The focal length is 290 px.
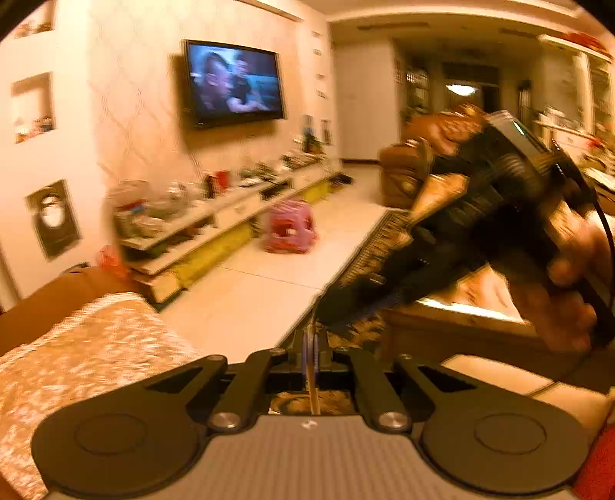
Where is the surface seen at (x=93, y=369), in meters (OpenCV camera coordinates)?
(-0.426, 0.197, 0.412)

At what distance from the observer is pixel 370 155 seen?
155.86 inches

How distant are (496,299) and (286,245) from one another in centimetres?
148.9

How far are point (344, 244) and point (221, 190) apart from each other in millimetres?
990

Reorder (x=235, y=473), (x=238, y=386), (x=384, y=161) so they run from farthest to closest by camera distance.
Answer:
1. (x=384, y=161)
2. (x=238, y=386)
3. (x=235, y=473)

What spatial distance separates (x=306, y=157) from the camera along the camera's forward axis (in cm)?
271.4

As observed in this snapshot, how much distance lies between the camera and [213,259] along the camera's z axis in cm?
179.8

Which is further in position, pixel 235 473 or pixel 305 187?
pixel 305 187

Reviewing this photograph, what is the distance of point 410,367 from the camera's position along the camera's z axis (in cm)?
8.3

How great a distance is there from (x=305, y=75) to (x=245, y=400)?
347.0cm

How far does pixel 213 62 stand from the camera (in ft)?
5.377

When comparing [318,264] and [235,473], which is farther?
[318,264]

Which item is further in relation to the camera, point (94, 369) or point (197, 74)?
point (197, 74)

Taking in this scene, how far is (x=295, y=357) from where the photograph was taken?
0.107m

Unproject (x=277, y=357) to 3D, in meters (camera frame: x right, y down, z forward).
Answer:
(-0.012, 0.033, 0.101)

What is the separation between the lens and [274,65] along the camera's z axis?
217.2 cm

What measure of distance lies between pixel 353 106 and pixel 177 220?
3251 millimetres

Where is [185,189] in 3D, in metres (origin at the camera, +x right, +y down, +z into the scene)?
(-0.819, -0.515, 1.688)

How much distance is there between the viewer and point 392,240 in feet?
6.396

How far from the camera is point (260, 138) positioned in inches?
94.03

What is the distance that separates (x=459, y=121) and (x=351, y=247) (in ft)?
6.447

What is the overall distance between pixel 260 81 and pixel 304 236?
4.883ft

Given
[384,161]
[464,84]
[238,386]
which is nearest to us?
[238,386]
